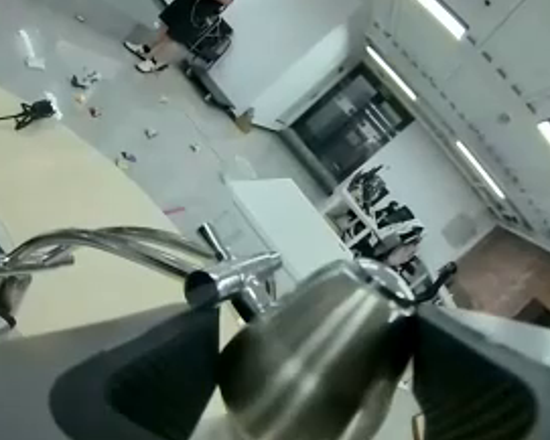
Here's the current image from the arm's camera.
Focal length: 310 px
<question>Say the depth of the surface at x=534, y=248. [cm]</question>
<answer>395</answer>
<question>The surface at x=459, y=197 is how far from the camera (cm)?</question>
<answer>470</answer>
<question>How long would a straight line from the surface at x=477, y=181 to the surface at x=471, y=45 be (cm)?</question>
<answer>279</answer>
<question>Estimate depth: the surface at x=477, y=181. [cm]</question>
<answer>451</answer>
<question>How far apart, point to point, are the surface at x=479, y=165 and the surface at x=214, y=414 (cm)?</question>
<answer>498</answer>
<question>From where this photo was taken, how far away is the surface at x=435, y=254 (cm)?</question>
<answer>503</answer>
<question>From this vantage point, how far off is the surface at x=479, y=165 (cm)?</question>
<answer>406</answer>
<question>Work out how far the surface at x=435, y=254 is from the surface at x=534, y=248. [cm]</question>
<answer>169</answer>
